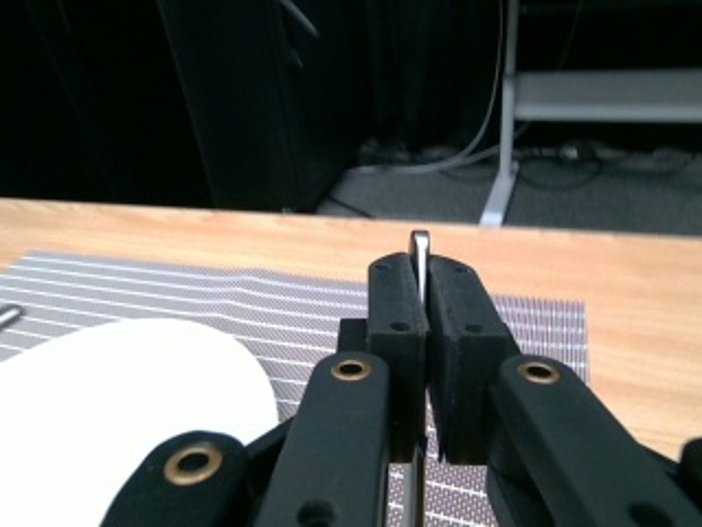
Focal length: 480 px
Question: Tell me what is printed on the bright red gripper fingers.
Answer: The gripper fingers are black, not red, and no printing is visible on them.

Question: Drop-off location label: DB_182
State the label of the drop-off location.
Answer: DB_182

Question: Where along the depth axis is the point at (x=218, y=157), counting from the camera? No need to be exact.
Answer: 5 feet

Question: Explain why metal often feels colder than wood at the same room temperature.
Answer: Metal conducts heat away from your skin faster than wood does.

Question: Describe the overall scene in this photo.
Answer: A black gripper holds a slim metal object upright over a wooden tabletop, where a white plate rests on a striped placemat. Behind the table are dark drapes or panels, a grey metal frame and some cables on a grey floor.

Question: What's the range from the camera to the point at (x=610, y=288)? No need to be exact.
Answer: 1 foot

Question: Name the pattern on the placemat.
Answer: Light stripes on a woven texture

